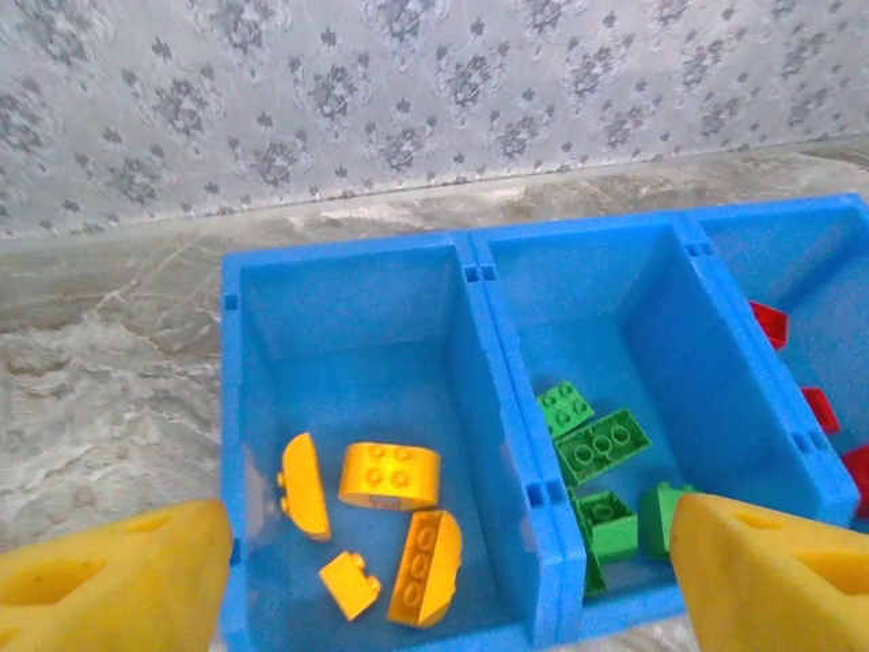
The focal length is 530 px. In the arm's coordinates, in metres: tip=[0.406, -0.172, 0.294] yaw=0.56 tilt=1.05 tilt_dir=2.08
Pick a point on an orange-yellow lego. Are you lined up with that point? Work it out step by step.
Orange-yellow lego: at (384, 476)
Going straight down, the gripper lands at: (404, 641)
Offset right in the picture ≈ -0.018 m
Offset up in the picture ≈ 0.087 m
Picture right, in the arm's axes = (cos(yaw), sin(yaw)) = (cos(0.56), sin(0.56)) = (0.847, 0.531)
Picture up, in the arm's axes = (-sin(yaw), cos(yaw)) = (-0.531, 0.847)
Move = offset right · picture right + offset up · picture up = -0.018 · (0.847, 0.531) + 0.087 · (-0.531, 0.847) = (-0.061, 0.064) m
Target = tip + move = (0.406, -0.172) + (-0.061, 0.064) = (0.345, -0.108) m
Distance to move = √((-0.061)² + 0.064²) = 0.088 m
Lined up (within 0.02 m)? 0.088 ≥ 0.02, so no
